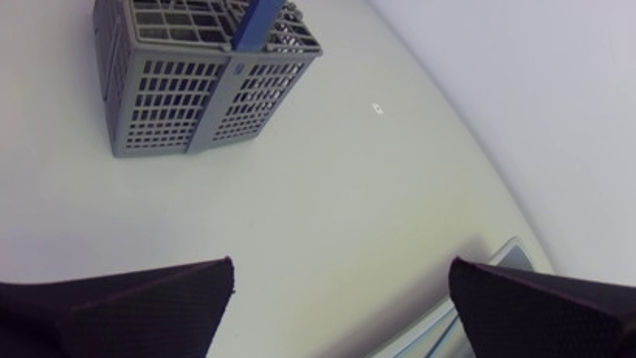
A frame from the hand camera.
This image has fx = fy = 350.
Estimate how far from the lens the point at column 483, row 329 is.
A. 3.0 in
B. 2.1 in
A.
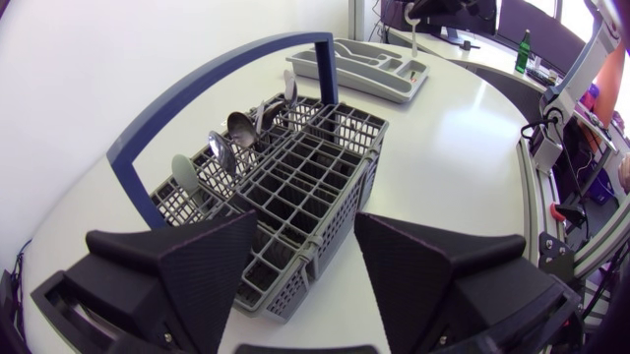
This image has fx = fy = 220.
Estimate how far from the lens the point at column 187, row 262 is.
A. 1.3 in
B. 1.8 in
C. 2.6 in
B.
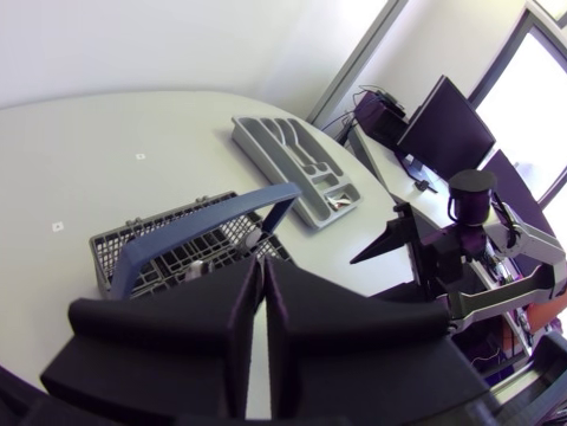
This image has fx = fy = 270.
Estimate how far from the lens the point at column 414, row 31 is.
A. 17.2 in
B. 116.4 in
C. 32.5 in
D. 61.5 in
D.
